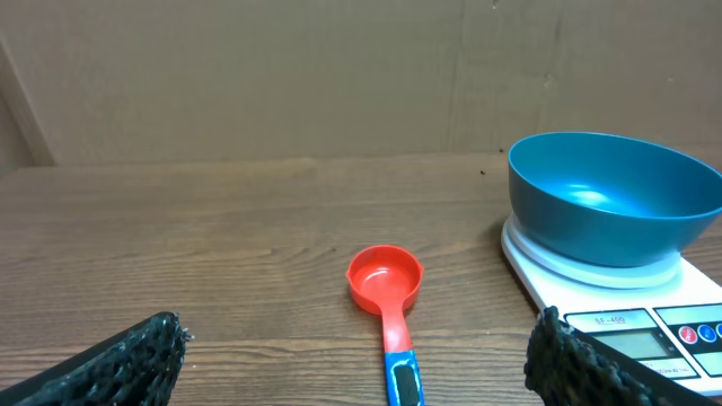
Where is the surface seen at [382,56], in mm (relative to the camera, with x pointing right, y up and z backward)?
(30, 217, -542)

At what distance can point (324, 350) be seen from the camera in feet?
0.943

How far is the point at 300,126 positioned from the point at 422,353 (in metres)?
0.419

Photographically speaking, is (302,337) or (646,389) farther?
(302,337)

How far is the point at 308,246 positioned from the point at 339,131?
0.838 ft

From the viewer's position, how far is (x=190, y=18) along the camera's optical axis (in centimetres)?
51.1

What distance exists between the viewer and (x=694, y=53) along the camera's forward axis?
1.809 feet

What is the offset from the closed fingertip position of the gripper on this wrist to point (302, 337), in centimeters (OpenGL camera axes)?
(-4.8, -7.6, -20.3)

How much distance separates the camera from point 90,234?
1.433 ft

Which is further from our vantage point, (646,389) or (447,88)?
(447,88)

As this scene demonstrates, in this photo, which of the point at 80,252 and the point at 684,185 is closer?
the point at 684,185

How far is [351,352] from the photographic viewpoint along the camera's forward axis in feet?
0.937

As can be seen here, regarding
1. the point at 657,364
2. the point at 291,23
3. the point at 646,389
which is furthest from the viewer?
the point at 291,23

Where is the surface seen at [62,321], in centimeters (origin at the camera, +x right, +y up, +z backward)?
(-26.4, -10.4, -31.9)

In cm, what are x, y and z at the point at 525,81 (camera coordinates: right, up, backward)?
(25.2, 18.9, -56.6)

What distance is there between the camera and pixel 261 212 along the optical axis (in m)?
0.469

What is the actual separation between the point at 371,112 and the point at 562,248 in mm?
366

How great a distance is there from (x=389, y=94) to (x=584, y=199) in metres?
0.314

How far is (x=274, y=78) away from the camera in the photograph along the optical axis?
554 millimetres

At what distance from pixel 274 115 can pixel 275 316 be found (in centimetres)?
36.2

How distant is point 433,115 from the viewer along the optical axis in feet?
1.932

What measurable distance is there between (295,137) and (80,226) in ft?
1.032

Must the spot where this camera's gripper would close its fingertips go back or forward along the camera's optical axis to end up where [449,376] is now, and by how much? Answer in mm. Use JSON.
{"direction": "forward", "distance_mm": 170}

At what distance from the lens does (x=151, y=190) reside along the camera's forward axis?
53.2 centimetres

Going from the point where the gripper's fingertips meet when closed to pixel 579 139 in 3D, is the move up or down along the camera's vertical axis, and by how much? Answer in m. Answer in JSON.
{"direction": "up", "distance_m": 0.103}

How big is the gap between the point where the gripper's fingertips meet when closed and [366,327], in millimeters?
222

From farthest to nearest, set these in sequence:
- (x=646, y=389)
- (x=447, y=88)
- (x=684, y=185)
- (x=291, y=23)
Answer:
(x=447, y=88)
(x=291, y=23)
(x=684, y=185)
(x=646, y=389)
